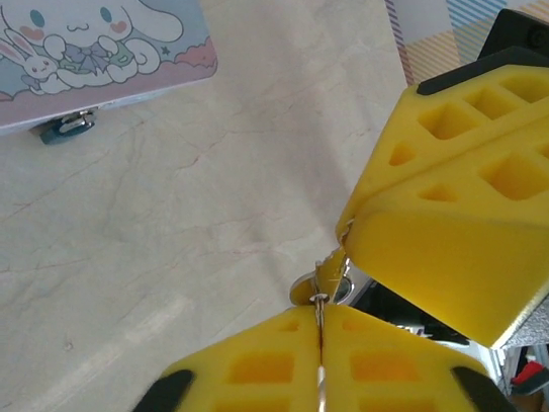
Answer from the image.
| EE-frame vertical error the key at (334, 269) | up 1.6 cm |
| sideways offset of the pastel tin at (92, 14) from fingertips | left 12.2 cm |
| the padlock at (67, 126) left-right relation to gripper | left |
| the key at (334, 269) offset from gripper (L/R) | right 0.3 cm |
